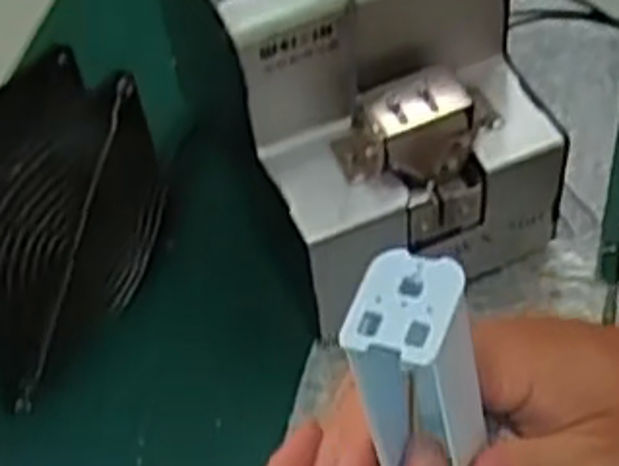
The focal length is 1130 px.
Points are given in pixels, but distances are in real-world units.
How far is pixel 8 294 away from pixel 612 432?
249mm

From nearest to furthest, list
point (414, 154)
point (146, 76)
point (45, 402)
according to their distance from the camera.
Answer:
point (414, 154)
point (45, 402)
point (146, 76)

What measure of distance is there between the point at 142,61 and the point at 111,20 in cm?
3.2

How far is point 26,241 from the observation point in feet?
1.541

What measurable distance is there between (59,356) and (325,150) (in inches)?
6.00

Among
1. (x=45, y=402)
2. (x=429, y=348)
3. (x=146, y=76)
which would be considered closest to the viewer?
(x=429, y=348)

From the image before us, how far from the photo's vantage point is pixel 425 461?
1.136 ft

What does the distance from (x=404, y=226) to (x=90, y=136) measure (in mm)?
138

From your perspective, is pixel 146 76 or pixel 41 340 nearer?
pixel 41 340

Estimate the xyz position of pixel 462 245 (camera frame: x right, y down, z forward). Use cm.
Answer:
(6.9, 0.6, 50.2)

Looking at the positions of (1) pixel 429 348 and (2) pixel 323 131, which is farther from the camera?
(2) pixel 323 131

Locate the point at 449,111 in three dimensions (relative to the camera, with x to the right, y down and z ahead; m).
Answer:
(0.058, -0.050, 0.466)

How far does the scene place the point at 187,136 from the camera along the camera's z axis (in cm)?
61.6

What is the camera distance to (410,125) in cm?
46.4

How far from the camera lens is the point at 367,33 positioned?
1.531 ft

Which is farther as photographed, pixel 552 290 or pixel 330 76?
pixel 552 290

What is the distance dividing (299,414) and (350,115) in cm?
13.2

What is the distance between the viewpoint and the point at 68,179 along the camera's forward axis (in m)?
0.474

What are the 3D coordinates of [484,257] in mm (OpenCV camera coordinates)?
(81, 11, 520)

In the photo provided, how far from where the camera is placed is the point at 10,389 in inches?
19.81

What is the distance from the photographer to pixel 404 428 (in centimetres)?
34.7

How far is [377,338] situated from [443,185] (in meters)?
0.203

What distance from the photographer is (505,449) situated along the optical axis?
13.24 inches
